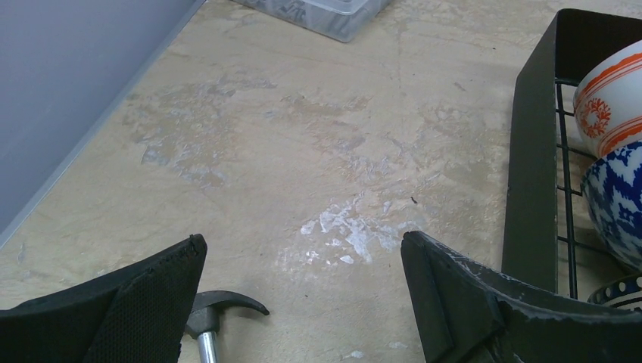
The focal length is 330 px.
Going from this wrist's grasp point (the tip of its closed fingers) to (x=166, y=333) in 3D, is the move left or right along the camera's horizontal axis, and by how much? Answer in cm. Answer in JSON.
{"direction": "left", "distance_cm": 4.6}

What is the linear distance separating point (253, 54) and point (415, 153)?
0.18 meters

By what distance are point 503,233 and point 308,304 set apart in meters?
0.13

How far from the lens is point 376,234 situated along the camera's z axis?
20.8 centimetres

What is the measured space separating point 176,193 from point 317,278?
11.7 cm

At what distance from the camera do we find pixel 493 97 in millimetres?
274

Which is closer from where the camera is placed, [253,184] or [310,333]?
[310,333]

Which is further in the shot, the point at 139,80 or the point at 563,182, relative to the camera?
the point at 139,80

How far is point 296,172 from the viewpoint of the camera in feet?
0.77

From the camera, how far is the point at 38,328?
61mm

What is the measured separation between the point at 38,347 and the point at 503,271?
0.20 meters

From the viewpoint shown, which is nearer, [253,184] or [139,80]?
[253,184]

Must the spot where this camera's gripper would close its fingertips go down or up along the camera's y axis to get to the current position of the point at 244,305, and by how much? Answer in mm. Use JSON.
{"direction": "down", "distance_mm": 40}

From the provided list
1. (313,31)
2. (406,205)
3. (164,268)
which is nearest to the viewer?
(164,268)

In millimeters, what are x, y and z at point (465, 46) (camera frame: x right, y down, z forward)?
(134, -133, 311)

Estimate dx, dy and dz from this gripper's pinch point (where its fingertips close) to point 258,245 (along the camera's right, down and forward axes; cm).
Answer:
(-3.5, 1.3, 5.7)

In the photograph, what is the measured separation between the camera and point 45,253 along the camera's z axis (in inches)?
8.05

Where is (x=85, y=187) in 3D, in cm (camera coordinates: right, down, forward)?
(-17.3, 0.2, 23.1)

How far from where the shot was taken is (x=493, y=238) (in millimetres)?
205

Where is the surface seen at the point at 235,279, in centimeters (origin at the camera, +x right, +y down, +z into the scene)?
(-5.4, 5.7, 19.4)

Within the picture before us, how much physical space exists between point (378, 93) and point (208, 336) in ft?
0.72

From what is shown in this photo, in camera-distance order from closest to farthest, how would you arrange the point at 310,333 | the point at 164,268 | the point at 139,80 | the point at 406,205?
the point at 164,268 < the point at 310,333 < the point at 406,205 < the point at 139,80

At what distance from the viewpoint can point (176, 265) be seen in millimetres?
117

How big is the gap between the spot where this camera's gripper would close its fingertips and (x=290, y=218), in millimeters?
68

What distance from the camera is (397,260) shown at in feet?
0.65

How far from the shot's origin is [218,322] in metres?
0.17
